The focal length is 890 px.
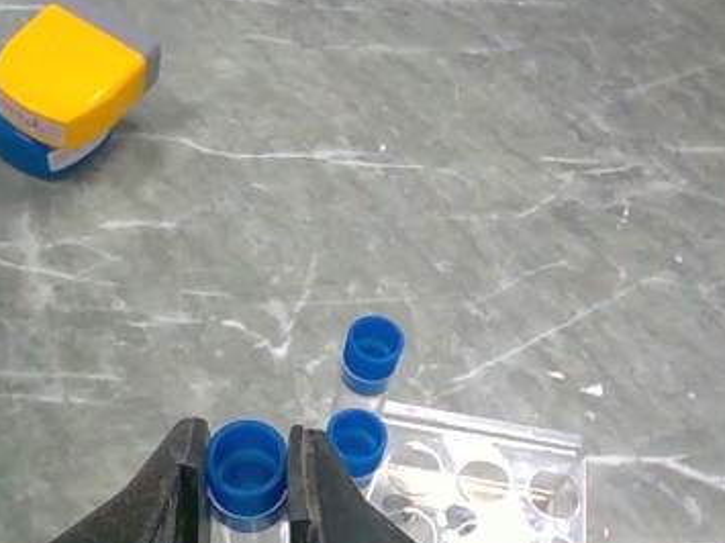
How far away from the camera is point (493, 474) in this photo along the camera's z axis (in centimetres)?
27.7

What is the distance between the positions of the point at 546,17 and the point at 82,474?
0.292 metres

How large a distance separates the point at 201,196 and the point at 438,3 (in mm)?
159

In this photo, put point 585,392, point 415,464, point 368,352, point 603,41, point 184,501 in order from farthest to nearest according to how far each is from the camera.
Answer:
point 603,41, point 585,392, point 415,464, point 368,352, point 184,501

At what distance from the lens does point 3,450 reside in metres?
0.259

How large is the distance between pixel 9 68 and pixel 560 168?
21.1cm

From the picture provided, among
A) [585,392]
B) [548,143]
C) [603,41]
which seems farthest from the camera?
[603,41]

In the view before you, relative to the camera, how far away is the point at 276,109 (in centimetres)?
36.3

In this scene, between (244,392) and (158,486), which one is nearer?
(158,486)

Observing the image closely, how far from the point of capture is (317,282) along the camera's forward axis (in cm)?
31.3

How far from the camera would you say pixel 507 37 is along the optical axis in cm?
40.8

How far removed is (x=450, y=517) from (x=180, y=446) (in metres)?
0.149

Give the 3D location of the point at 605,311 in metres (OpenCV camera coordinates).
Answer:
(0.085, 0.015, 0.322)

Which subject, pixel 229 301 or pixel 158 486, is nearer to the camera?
pixel 158 486

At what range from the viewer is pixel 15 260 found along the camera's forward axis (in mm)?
303

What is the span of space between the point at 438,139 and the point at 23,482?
20.6cm

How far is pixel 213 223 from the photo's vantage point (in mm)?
323

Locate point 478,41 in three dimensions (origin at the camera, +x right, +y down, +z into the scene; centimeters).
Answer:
(5.0, -10.0, 40.5)

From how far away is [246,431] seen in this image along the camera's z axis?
0.447 ft

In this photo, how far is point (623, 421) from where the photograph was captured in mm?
295

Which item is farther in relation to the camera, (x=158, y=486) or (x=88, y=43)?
(x=88, y=43)

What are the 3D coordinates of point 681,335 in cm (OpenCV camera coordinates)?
(11.1, 2.3, 31.9)

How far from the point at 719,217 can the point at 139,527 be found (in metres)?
0.312
